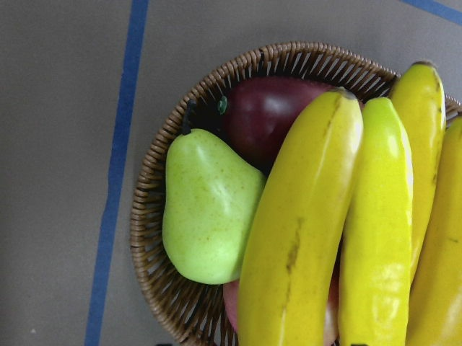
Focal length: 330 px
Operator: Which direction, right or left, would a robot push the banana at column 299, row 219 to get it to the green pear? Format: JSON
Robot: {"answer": "left"}
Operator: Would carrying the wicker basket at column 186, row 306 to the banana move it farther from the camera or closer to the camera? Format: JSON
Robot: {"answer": "closer"}
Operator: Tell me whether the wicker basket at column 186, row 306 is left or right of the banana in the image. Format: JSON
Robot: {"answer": "left"}
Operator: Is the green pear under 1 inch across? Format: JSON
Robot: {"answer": false}
